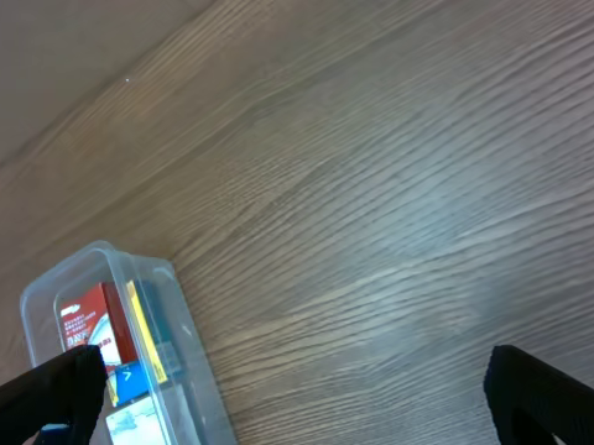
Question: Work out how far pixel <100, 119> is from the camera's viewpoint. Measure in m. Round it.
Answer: 0.53 m.

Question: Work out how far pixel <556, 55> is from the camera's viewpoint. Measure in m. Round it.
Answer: 0.34 m.

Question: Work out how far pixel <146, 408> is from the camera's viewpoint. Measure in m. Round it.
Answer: 0.40 m.

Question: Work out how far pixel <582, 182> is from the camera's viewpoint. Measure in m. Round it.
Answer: 0.32 m.

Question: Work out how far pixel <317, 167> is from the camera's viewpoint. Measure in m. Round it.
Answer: 0.41 m.

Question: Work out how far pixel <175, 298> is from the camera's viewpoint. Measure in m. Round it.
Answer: 0.45 m.

